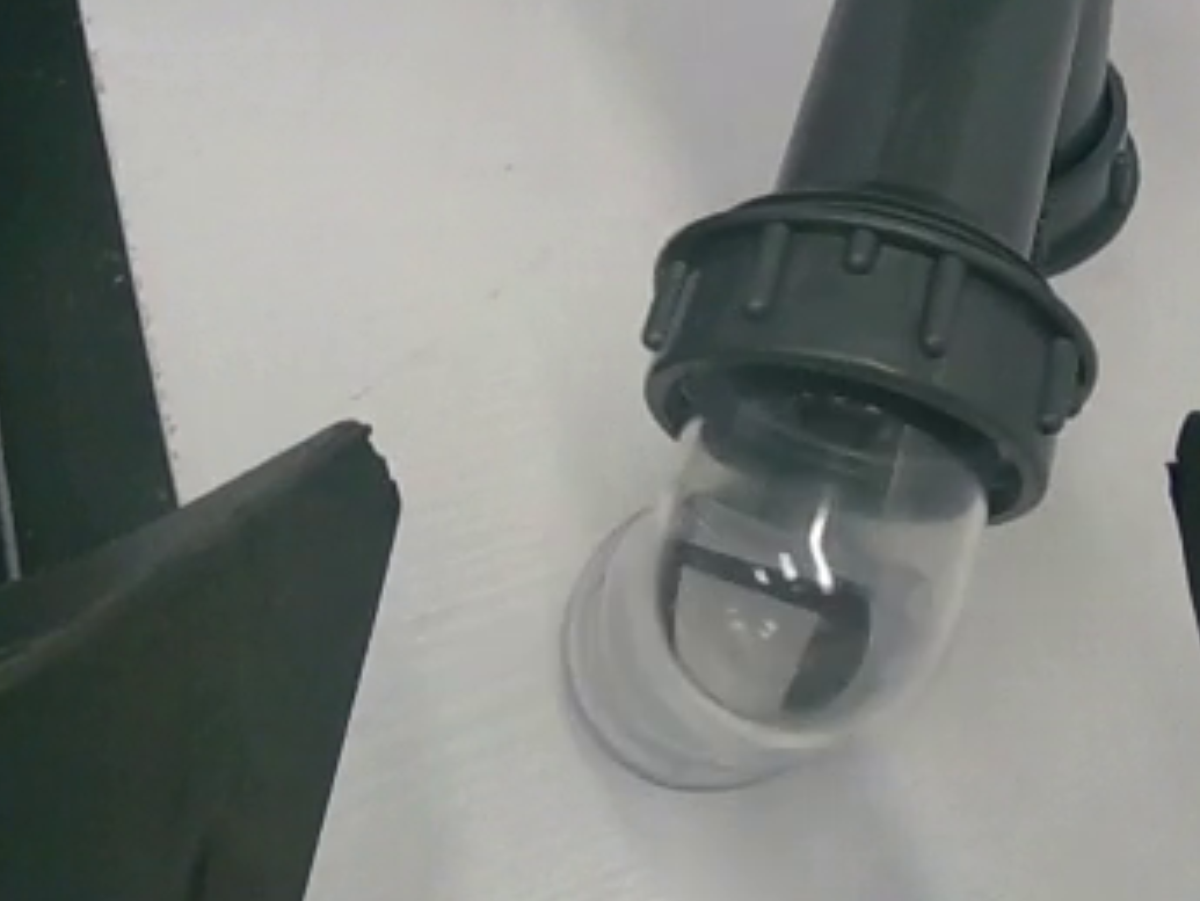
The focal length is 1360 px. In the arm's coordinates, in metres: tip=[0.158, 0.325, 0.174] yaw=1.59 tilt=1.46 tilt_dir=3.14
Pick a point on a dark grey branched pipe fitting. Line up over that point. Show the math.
Dark grey branched pipe fitting: pixel (958, 154)
Where the gripper would land: (729, 647)
Offset right in the picture ≈ 0.030 m
Offset up in the picture ≈ 0.064 m
Picture right, in the arm's axes = (cos(yaw), sin(yaw)) = (cos(1.59), sin(1.59)) = (-0.019, 1.000)
Picture up, in the arm's axes = (-sin(yaw), cos(yaw)) = (-1.000, -0.019)
Move = offset right · picture right + offset up · picture up = 0.030 · (-0.019, 1.000) + 0.064 · (-1.000, -0.019) = (-0.065, 0.029) m
Goal = tip + move = (0.158, 0.325) + (-0.065, 0.029) = (0.093, 0.354) m
Length of the move = √((-0.065)² + 0.029²) = 0.071 m
Lined up already (within 0.02 m)? 0.071 ≥ 0.02, so no
